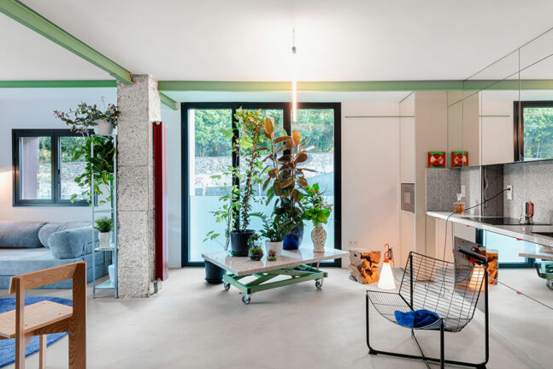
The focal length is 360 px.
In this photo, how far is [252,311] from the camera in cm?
381

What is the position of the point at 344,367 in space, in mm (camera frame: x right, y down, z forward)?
(492, 1344, 2652)

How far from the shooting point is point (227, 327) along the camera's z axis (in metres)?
3.37

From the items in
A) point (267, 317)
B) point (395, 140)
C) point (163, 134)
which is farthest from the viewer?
point (395, 140)

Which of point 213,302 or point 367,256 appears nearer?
point 213,302

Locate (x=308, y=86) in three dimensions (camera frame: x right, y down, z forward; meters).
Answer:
(0.42, -1.27, 4.75)

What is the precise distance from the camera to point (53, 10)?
8.78 feet

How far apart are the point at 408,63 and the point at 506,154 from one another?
4.49 ft

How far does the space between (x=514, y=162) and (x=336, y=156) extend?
260 cm

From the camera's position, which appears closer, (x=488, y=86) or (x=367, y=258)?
(x=488, y=86)

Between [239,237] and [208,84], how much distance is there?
203cm

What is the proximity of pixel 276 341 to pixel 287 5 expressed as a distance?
2.68 meters

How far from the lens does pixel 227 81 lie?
469 cm

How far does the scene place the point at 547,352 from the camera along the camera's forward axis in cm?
267

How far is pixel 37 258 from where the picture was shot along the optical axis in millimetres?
4526

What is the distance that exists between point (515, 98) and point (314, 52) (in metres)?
1.91

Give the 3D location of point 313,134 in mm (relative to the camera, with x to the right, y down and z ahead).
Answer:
(577, -787, 5764)

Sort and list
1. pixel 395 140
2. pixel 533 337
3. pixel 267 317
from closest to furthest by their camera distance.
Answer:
pixel 533 337
pixel 267 317
pixel 395 140

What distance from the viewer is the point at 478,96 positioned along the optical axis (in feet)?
13.4

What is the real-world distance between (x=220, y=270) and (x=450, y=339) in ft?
9.20

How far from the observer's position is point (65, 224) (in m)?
5.31

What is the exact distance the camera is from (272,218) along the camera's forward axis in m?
5.70
